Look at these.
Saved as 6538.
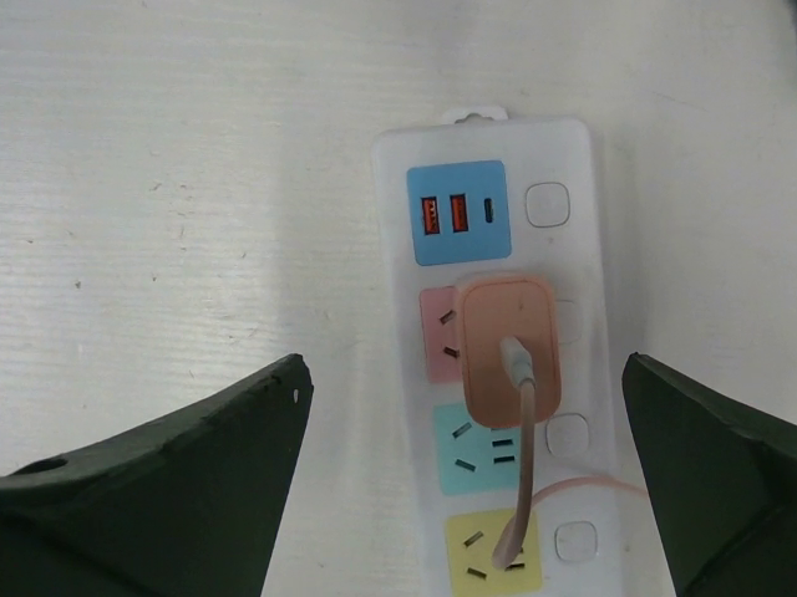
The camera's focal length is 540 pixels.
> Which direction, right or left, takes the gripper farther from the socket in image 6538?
left
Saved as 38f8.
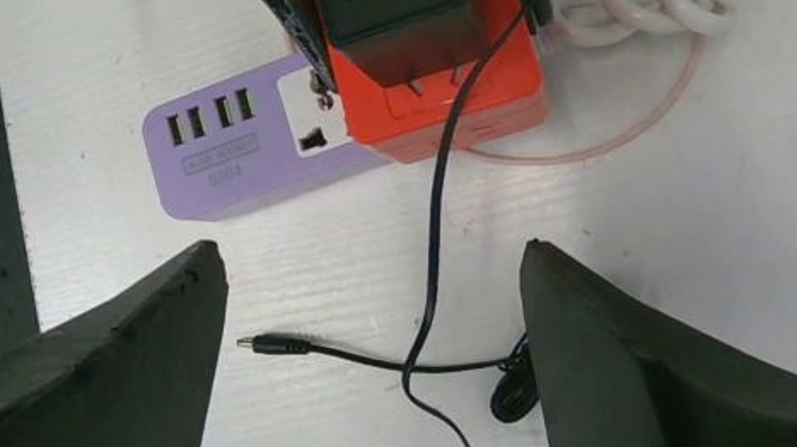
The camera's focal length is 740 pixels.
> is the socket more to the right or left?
left
